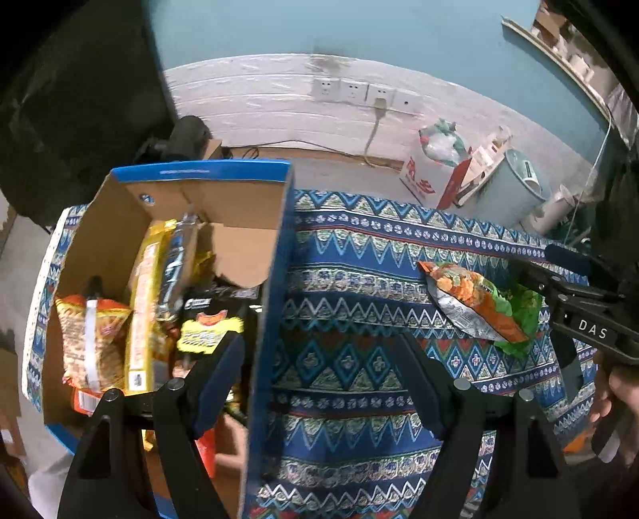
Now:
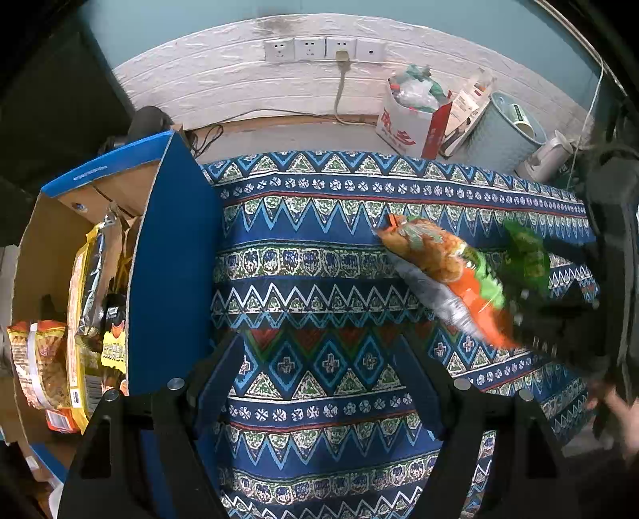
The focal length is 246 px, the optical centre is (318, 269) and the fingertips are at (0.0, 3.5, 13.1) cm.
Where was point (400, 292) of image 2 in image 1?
[430, 315]
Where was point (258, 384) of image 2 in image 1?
[323, 377]
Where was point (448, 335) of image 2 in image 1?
[461, 351]
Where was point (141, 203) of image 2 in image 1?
[219, 211]
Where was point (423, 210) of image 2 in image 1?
[449, 255]
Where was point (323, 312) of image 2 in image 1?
[376, 324]
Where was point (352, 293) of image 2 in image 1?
[397, 312]
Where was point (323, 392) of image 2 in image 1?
[371, 386]
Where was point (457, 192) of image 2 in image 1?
[475, 242]
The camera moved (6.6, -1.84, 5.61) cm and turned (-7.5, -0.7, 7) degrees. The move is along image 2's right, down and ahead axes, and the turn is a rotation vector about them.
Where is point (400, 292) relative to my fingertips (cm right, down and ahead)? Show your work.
Same point in image 1: (430, 315)
Lens distortion: too large to triangulate
Estimated depth ≈ 21.9 cm
Right of the camera ≈ 7.7 cm
Down from the camera ≈ 2.2 cm
From the fingertips = (right, down, depth) - fingertips = (7.7, 2.2, 21.9) - (0.0, 3.5, 13.1) = (7.7, -1.3, 8.8) cm
Between the fingers? no
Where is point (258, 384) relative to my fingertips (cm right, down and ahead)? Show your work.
Same point in image 1: (323, 377)
Lens distortion: too large to triangulate
Estimated depth ≈ 17.6 cm
Right of the camera ≈ -4.8 cm
Down from the camera ≈ 9.2 cm
From the fingertips = (right, down, depth) - fingertips = (-4.8, 9.2, 17.6) - (0.0, 3.5, 13.1) = (-4.8, 5.7, 4.5) cm
Between the fingers? no
